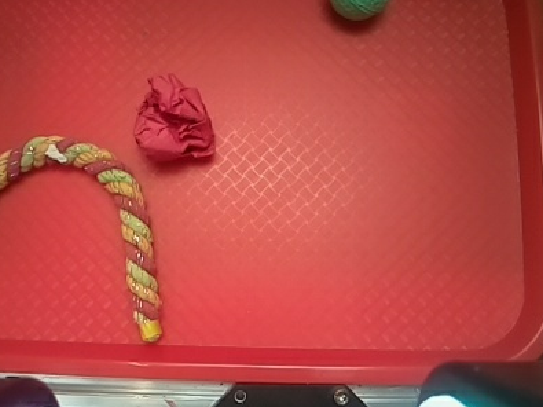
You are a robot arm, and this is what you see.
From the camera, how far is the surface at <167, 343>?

276 millimetres

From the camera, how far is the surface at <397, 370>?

271 millimetres

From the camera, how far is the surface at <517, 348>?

284 millimetres

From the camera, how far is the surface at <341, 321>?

288 millimetres

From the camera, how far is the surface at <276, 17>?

320 millimetres

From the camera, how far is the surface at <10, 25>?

304 millimetres

